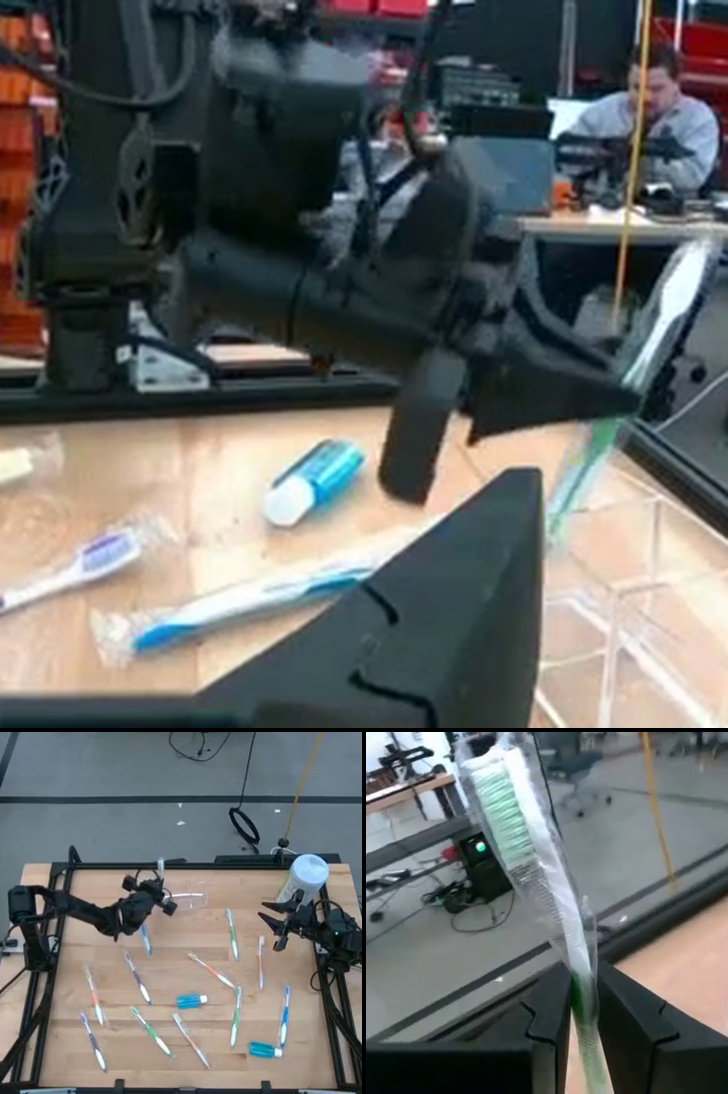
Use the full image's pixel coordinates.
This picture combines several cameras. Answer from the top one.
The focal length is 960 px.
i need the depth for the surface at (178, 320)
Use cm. I'd say 46.1 centimetres.
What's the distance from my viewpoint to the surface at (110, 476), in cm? About 63.8 centimetres.
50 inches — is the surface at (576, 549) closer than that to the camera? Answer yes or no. yes
